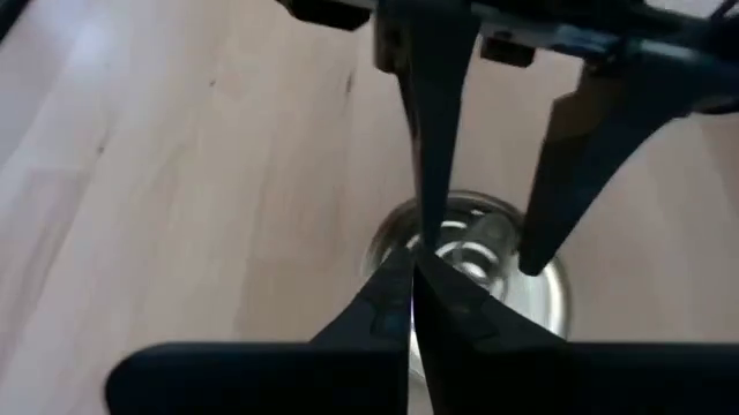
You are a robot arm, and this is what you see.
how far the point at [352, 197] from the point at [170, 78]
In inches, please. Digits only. 5.7
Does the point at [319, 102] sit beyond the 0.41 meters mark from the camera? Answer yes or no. No.
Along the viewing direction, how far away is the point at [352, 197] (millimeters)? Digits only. 208
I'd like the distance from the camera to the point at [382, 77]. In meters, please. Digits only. 0.250
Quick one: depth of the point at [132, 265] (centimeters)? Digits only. 18.2
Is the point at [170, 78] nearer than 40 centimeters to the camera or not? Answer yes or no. Yes.
